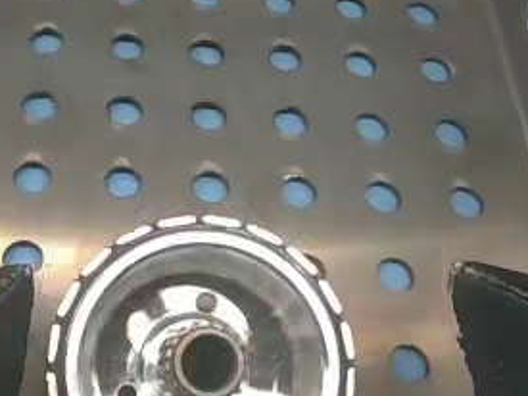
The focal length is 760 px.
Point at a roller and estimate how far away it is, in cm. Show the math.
Location: (200, 371)
Endpoints: (47, 372), (354, 372)
Apparent size = 354 - 47 = 307 px
Actual size ~ 4.3 cm
Depth = focal length * actual size / apparent size = 760 * 4.3 / 307 = 10.6 cm
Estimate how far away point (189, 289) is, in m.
0.108
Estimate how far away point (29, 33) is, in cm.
15.3
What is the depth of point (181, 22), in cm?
15.8
